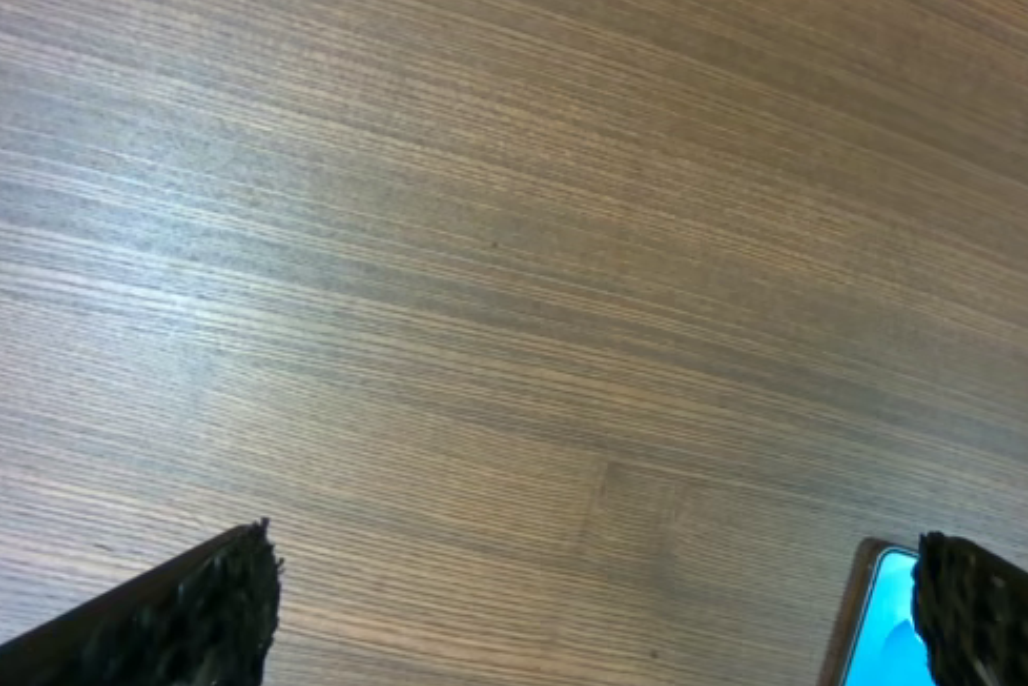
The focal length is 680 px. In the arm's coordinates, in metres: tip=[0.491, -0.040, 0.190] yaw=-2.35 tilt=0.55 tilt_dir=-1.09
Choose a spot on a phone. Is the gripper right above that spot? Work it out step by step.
Phone: at (875, 672)
Where the gripper would land: (519, 437)
Gap right in the picture ≈ 0.166 m
Gap up in the picture ≈ -0.110 m
Picture right, in the arm's axes = (cos(yaw), sin(yaw)) = (cos(-2.35), sin(-2.35)) = (-0.703, -0.711)
Picture up, in the arm's axes = (-sin(yaw), cos(yaw)) = (0.711, -0.703)
Move = gap right × picture right + gap up × picture up = 0.166 × (-0.703, -0.711) + (-0.110) × (0.711, -0.703) = (-0.195, -0.041) m
Goal = tip + move = (0.491, -0.040) + (-0.195, -0.041) = (0.296, -0.081) m
Length of the move = √((-0.195)² + (-0.041)²) = 0.199 m
Lined up (within 0.02 m)? 0.199 ≥ 0.02, so no
